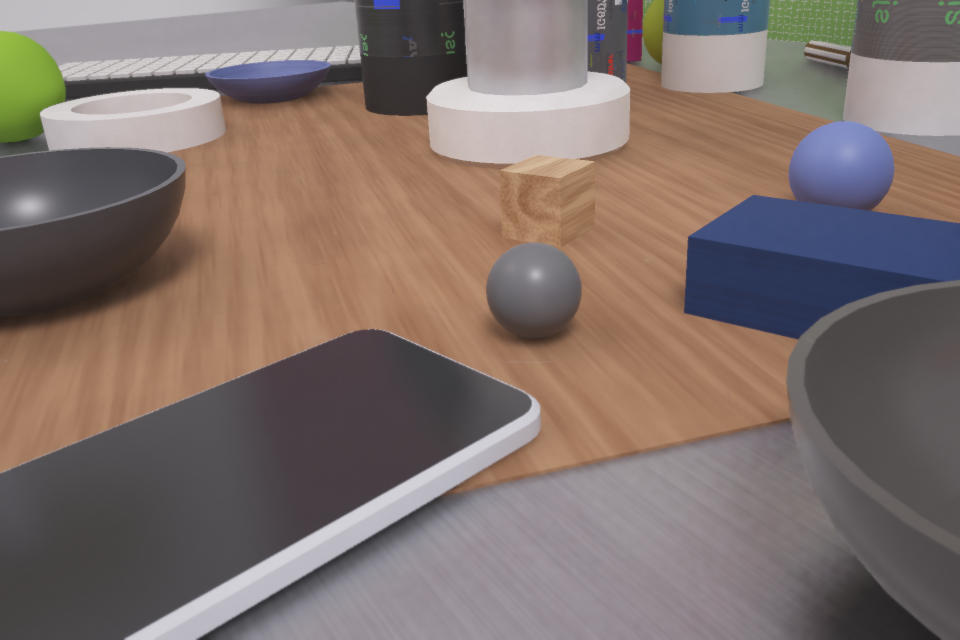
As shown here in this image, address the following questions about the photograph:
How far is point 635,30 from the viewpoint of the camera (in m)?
0.782

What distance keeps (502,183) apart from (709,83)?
343 mm

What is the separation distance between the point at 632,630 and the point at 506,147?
1.081ft

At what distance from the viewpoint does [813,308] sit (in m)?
0.253

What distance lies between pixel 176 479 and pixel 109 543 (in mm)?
23

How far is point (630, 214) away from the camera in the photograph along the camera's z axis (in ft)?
1.244

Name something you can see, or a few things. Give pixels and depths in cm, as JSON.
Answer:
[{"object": "bowl", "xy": [269, 85], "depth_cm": 65.7}]

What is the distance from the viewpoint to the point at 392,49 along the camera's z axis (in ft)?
1.947

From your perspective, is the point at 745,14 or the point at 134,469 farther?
the point at 745,14

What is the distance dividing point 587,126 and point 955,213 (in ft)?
0.588

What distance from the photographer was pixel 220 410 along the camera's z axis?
221 mm

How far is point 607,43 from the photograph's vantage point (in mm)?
572

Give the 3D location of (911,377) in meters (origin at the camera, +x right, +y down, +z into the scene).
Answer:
(0.096, 0.013, 0.192)

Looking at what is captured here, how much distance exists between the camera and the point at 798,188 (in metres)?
0.349

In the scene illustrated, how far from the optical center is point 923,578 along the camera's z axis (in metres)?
0.121

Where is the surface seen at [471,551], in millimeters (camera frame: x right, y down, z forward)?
(-2, 48, 180)

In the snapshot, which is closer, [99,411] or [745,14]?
[99,411]

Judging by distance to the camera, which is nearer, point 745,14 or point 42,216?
point 42,216
